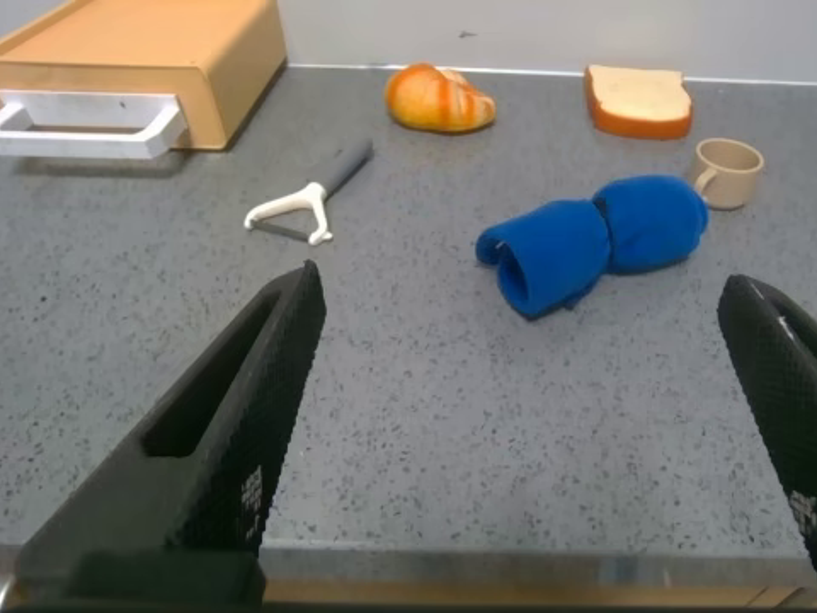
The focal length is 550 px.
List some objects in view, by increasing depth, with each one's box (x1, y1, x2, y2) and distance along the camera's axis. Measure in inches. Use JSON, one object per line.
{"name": "blue rolled cloth", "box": [477, 175, 708, 318], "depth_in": 13.3}
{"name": "beige mug", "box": [686, 138, 764, 209], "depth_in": 17.0}
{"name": "white and gray peeler", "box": [243, 138, 373, 245], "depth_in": 17.8}
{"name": "bread slice", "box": [584, 65, 693, 140], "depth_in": 21.9}

